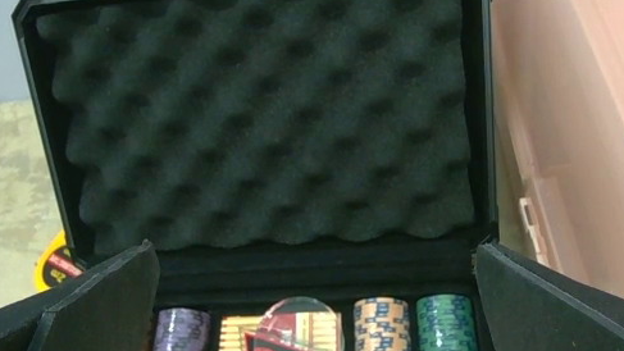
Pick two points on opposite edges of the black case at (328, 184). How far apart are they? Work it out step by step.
Real size ≈ 32.0 cm
Opposite edges: (58, 196), (494, 178)
Apparent size = √((494 − 58)² + (196 − 178)²) = 436 px
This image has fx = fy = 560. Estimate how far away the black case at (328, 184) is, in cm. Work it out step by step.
Distance = focal length × real size / apparent size = 560 × 32.0 / 436 = 41.1 cm
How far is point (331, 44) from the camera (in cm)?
37.9
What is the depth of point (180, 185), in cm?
41.6
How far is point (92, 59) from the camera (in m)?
0.395
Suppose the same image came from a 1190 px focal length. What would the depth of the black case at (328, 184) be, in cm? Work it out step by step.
Distance = focal length × real size / apparent size = 1190 × 32.0 / 436 = 87.3 cm
